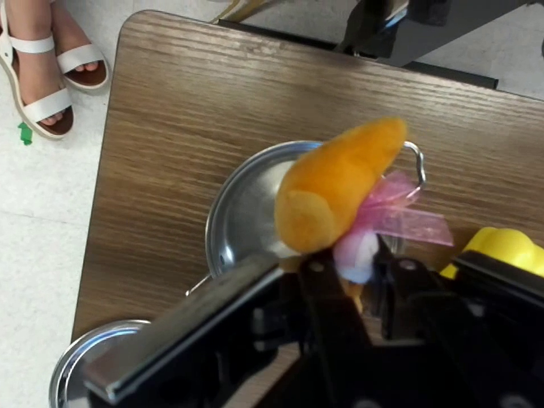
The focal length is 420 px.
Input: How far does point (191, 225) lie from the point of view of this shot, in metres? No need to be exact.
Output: Close to 0.25 metres.
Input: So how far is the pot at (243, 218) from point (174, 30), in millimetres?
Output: Looks like 115 millimetres.
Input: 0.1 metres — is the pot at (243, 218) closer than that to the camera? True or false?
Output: false
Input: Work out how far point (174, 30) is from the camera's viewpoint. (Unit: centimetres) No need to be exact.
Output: The camera is 24 centimetres from point (174, 30).
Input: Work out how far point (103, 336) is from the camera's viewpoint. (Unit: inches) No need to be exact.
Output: Roughly 10 inches.
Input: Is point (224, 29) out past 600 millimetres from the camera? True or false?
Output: false
